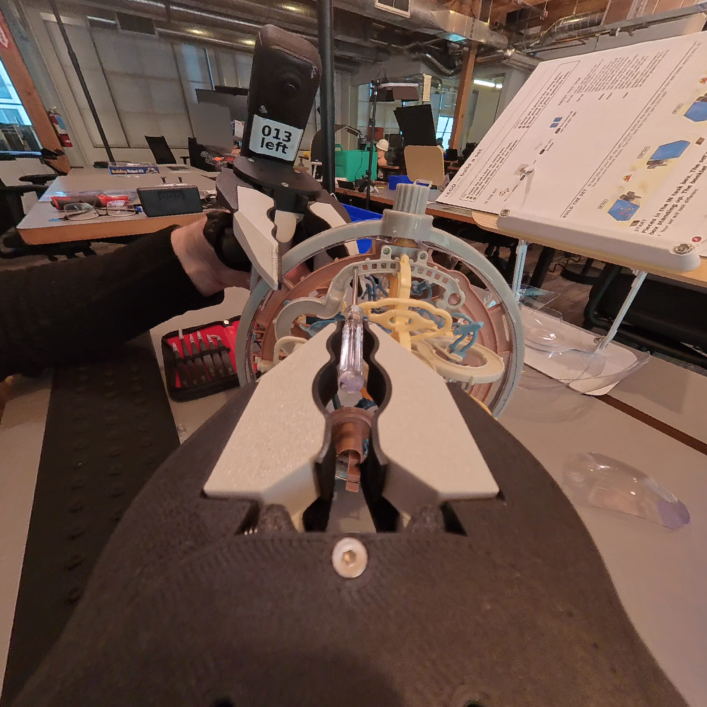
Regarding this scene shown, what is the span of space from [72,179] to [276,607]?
6.366ft

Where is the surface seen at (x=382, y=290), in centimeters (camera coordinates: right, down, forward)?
(1.7, -3.7, 17.5)

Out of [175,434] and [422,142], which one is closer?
[175,434]

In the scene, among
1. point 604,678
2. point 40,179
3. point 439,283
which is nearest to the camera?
point 604,678

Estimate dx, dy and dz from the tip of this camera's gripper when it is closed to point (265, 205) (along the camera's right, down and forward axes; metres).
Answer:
(-0.063, -0.091, 0.060)

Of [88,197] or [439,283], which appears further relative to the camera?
[88,197]

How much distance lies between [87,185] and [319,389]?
1.660 m

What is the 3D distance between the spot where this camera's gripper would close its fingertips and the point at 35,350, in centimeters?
38.4

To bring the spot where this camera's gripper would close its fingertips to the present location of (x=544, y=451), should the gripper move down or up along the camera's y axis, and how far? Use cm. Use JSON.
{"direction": "down", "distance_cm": 11.5}

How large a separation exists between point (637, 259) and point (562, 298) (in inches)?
103.45

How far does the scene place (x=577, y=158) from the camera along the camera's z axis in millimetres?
396

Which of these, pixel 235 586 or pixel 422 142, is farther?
pixel 422 142

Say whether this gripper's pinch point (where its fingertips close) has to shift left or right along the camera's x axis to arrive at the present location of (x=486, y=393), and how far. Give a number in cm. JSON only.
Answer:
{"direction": "right", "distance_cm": 9.4}

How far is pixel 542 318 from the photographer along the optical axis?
0.522 meters

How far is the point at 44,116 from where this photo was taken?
3.380 metres

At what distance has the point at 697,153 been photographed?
1.053ft

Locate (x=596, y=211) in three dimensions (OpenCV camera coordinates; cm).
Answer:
(29.5, -17.2, 35.9)

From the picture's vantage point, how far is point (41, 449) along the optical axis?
0.260 metres

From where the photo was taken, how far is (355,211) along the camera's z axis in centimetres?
80.6

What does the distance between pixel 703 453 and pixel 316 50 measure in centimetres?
51.0

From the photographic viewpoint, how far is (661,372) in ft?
1.371

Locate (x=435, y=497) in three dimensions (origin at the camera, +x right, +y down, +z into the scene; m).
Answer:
(0.018, 0.031, 0.063)

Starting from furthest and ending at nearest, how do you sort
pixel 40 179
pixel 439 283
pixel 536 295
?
pixel 40 179, pixel 536 295, pixel 439 283

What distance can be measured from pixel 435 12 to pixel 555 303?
557.5 cm

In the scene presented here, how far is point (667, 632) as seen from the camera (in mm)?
192

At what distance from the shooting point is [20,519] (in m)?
0.235

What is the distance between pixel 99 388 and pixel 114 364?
0.046 m
